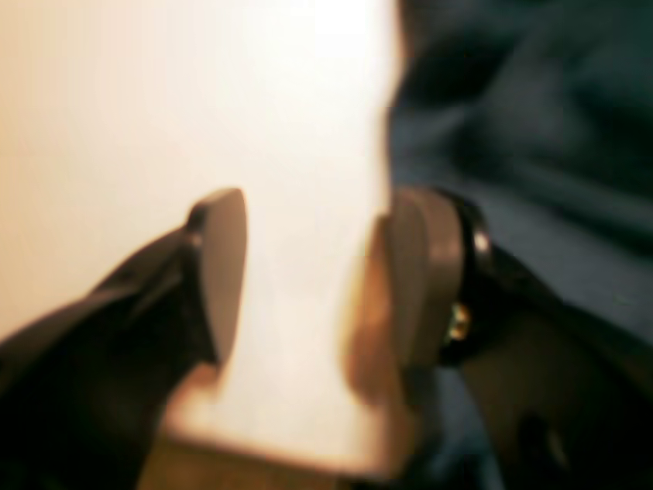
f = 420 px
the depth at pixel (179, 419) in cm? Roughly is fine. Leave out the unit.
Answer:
12
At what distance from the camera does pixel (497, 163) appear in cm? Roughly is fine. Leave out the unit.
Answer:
13
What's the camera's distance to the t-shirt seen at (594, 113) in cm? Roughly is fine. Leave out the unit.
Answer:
12
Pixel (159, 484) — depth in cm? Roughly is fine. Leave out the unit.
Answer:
12
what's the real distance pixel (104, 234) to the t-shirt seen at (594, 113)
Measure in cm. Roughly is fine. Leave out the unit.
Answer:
15
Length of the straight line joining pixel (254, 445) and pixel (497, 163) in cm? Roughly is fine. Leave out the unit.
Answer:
11
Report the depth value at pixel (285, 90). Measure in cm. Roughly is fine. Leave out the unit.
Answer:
12
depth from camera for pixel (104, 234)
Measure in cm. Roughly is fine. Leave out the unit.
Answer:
12
